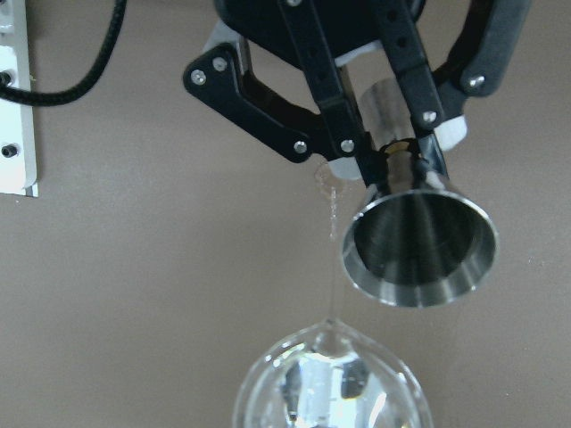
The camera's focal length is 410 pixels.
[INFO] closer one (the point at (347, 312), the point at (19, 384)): The point at (347, 312).
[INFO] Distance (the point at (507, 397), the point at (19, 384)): 51.2cm.
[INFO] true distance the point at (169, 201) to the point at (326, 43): 26.6cm.
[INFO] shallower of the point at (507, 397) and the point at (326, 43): The point at (326, 43).
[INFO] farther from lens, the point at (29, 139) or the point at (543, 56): The point at (29, 139).
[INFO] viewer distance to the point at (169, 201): 36.8cm.
